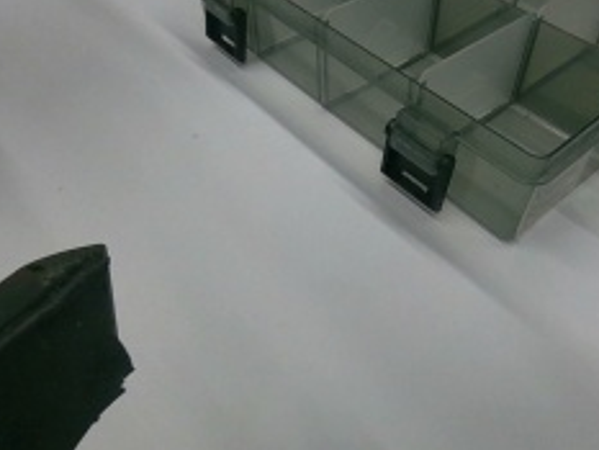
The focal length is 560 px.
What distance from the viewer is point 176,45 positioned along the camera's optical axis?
270mm

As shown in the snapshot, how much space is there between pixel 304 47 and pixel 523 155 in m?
0.10

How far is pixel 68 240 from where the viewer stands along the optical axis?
7.75 inches

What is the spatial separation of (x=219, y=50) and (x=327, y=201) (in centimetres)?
10.9

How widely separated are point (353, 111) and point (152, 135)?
81 mm

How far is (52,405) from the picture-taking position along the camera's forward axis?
0.07 meters

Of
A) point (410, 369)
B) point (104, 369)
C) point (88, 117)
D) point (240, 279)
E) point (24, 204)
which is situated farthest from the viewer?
point (88, 117)

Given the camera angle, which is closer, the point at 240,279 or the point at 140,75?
the point at 240,279

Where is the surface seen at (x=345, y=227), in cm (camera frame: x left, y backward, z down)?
(-1.6, -19.4, 0.1)

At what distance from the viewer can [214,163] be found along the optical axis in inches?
8.58

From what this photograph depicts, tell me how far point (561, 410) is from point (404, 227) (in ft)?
0.25

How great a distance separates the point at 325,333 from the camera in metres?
0.17

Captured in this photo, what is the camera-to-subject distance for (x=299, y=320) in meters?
0.17

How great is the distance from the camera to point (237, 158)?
219 millimetres

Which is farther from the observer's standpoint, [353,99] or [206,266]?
[353,99]

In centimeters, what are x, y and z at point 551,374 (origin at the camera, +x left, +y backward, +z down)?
(-7.3, -15.6, 4.3)

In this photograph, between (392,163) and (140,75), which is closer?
(392,163)

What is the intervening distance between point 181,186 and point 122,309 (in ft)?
0.18

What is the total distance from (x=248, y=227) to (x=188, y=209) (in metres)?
0.02

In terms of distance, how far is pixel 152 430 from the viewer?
0.502ft

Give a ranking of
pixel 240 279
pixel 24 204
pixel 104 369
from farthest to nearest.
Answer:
1. pixel 24 204
2. pixel 240 279
3. pixel 104 369

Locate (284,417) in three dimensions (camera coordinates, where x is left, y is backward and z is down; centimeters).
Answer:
(0.4, -15.3, 5.3)

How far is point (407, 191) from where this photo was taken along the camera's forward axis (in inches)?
7.76
